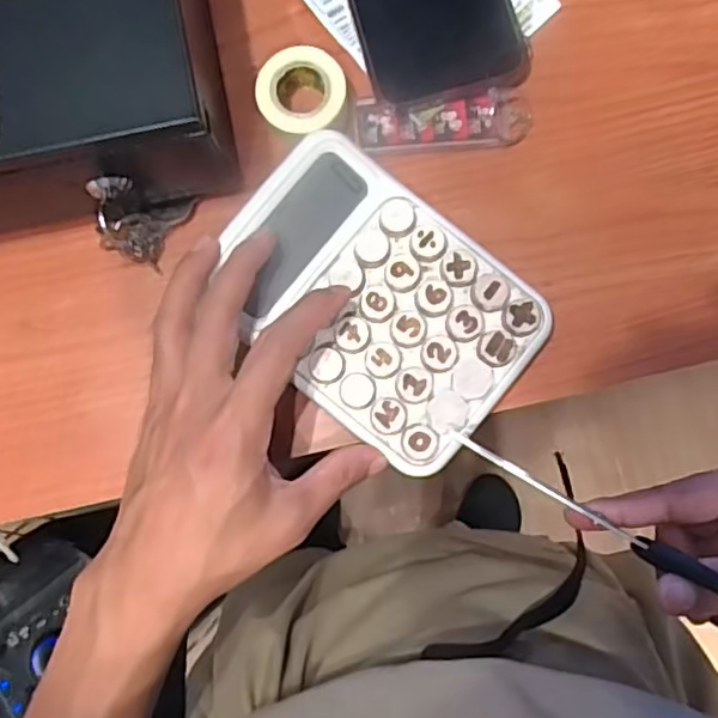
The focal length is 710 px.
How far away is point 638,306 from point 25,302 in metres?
0.317

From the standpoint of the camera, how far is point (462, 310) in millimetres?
339

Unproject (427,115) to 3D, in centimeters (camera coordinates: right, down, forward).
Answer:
(3.6, -12.7, 37.1)

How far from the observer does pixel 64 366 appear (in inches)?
14.58

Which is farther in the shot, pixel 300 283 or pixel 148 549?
pixel 300 283

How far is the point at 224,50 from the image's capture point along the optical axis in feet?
1.250

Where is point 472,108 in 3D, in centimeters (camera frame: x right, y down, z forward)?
(5.9, -13.1, 37.0)

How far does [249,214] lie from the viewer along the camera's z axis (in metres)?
0.346

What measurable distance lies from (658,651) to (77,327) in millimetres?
346

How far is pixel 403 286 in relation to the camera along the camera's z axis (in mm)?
344

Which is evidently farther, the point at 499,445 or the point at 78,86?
the point at 499,445

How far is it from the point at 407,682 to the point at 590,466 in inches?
41.92

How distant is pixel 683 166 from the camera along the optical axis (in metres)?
0.373

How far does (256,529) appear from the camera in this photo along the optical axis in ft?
1.008

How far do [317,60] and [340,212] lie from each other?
76 mm

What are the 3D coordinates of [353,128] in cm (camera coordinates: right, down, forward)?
(-0.3, -12.2, 37.5)

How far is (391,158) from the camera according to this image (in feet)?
1.251

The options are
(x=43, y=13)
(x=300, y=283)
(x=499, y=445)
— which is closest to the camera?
(x=43, y=13)

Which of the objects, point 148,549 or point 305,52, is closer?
point 148,549

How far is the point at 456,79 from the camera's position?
369 mm

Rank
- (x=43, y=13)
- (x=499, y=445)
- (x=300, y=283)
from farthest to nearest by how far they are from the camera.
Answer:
(x=499, y=445) → (x=300, y=283) → (x=43, y=13)

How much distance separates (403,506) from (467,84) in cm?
96.7

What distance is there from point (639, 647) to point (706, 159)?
0.253 meters
